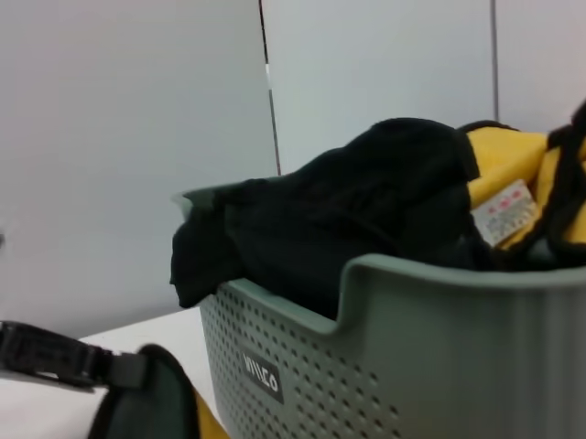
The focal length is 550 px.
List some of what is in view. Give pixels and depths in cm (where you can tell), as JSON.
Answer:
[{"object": "white tag", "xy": [506, 213]}, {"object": "storage box", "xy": [385, 347], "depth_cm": 24.3}]

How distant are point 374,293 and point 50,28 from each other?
59.2 centimetres

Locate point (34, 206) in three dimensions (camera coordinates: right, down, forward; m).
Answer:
(-0.324, -0.018, 0.684)

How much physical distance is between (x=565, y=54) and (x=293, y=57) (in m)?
0.397

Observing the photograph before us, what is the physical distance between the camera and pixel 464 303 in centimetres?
20.3

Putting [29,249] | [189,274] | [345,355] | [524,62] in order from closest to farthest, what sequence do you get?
[345,355] < [189,274] < [524,62] < [29,249]

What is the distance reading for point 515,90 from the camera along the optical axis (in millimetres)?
521

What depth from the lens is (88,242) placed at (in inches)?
28.57

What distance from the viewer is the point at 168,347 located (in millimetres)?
703

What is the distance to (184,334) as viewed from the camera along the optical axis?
74.7cm

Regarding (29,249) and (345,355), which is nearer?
(345,355)

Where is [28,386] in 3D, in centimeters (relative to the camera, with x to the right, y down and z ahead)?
(-30.4, 18.6, 63.0)

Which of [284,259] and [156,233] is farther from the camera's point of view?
[156,233]

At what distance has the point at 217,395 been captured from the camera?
1.501ft

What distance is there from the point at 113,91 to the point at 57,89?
0.065m

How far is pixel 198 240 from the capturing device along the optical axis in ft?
1.180

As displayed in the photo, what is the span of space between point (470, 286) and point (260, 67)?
2.195ft

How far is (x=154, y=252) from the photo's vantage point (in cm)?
77.5
